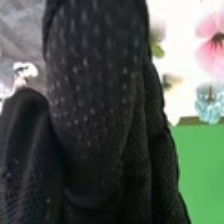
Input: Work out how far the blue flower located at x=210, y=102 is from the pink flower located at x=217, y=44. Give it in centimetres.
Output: roughly 12.5 centimetres
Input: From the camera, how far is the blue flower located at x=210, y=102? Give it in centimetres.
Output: roughly 32.4 centimetres
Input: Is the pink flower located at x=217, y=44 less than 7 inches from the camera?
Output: no
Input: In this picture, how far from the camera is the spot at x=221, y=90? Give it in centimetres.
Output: roughly 33.0 centimetres
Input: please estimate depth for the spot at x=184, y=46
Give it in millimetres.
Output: roughly 249 millimetres
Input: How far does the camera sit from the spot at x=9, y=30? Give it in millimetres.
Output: roughly 1810 millimetres
